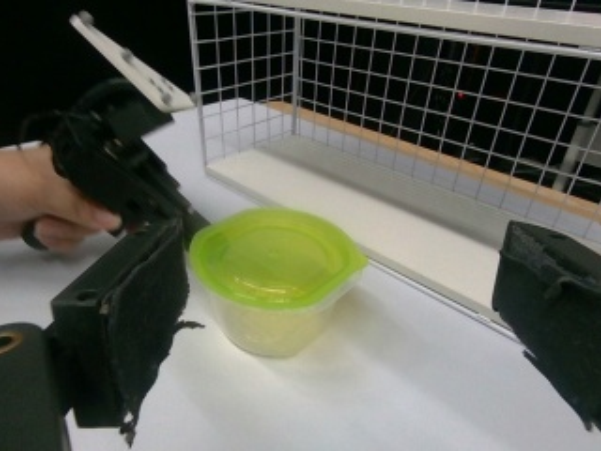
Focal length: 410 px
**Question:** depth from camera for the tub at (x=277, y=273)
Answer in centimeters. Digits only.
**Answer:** 25.6

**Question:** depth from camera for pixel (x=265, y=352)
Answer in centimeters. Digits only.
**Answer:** 26.5

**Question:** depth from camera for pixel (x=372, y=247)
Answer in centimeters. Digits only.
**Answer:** 35.5

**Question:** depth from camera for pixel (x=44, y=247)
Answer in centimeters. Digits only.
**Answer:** 30.5

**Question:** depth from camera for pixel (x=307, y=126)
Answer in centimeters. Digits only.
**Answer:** 64.3

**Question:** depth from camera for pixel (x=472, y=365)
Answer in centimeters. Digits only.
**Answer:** 27.0

